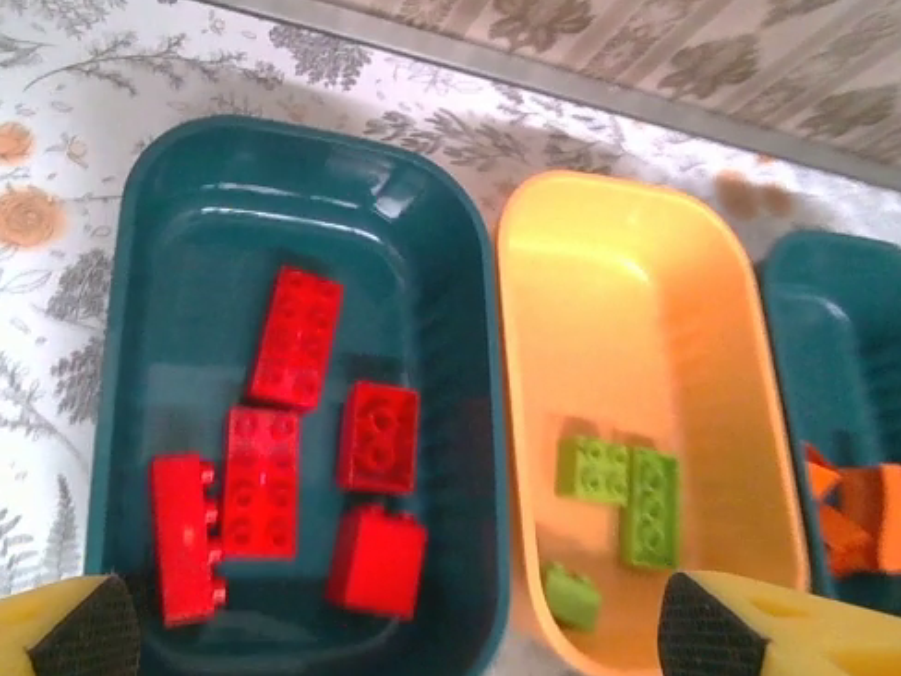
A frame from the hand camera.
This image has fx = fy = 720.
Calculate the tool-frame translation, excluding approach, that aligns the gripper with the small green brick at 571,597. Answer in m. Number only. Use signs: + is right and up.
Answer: [0.087, -0.184]
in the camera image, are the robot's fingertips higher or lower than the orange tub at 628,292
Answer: lower
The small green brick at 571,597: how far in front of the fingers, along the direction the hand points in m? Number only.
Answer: 0.184
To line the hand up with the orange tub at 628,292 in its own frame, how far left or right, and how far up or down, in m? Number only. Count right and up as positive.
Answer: [0.149, -0.093]
